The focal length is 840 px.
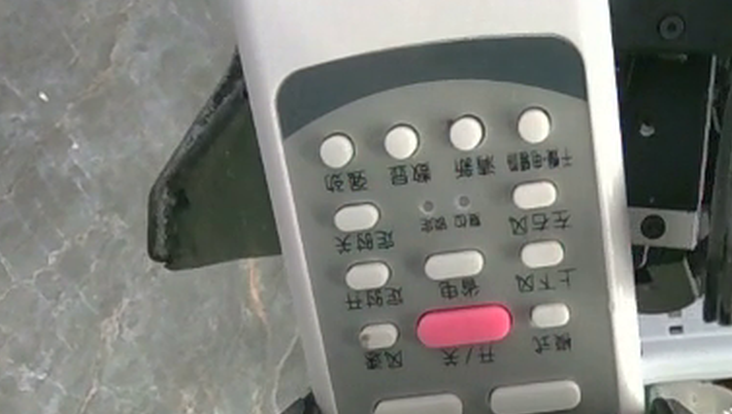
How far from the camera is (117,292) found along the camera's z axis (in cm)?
40.7

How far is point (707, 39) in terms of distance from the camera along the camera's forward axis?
183mm

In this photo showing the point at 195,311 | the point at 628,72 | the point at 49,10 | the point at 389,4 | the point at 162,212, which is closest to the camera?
the point at 389,4

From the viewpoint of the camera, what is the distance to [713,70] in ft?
0.64

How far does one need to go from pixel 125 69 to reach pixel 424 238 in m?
0.35

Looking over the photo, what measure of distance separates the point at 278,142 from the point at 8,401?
26.9 centimetres

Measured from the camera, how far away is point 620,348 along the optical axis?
12.2 cm

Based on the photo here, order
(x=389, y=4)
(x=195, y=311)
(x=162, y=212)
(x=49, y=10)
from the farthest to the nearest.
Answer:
(x=195, y=311), (x=49, y=10), (x=162, y=212), (x=389, y=4)

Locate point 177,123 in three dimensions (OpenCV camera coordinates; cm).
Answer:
(-9.6, -4.2, 47.0)

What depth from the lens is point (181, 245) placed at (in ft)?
0.49

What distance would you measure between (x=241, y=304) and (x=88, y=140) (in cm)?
12.1

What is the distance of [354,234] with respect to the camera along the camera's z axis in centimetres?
12.4

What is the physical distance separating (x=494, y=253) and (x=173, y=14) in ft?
1.30

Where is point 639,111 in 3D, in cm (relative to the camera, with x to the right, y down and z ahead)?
(6.7, -2.3, 20.0)

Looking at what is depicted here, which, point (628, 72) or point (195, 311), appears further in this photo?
point (195, 311)

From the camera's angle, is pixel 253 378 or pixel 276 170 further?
pixel 253 378

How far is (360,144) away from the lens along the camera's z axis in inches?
4.80

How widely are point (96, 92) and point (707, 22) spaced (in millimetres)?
312

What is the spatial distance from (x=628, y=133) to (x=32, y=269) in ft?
0.87

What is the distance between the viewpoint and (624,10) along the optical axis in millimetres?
190

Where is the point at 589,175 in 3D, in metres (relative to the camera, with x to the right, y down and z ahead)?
(0.032, -0.005, 0.118)

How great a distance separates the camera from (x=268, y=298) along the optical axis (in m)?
0.50

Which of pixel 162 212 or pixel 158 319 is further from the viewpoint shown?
pixel 158 319
